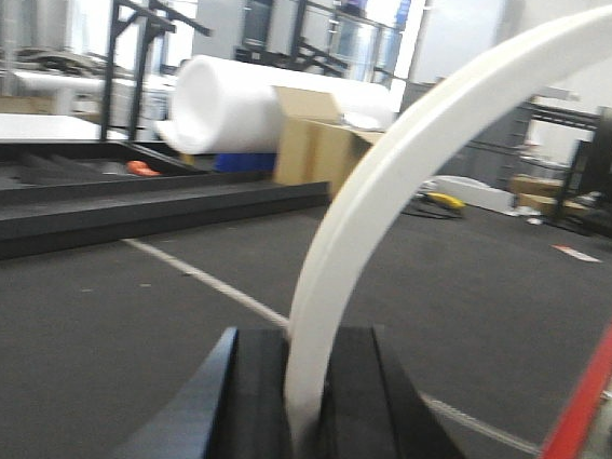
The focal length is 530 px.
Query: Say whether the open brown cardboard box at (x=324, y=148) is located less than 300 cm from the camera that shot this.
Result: yep
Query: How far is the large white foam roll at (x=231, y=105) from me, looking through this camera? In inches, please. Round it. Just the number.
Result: 72
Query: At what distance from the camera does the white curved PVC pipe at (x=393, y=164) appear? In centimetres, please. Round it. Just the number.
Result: 9
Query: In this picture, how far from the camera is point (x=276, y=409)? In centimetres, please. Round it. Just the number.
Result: 10
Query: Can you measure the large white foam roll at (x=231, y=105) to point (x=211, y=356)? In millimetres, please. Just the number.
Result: 1789
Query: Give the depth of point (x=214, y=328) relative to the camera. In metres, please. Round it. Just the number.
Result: 0.86
